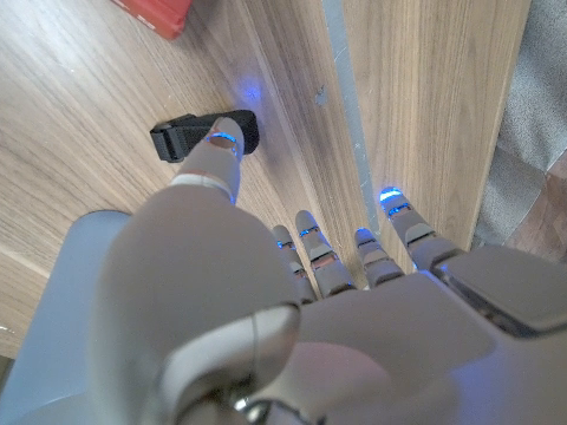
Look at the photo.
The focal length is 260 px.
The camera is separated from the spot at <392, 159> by 38.0 cm.
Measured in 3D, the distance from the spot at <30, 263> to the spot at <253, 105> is 25.3 cm.
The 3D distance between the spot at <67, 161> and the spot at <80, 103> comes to 4.6 cm.
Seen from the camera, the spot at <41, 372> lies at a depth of 12.6 cm.
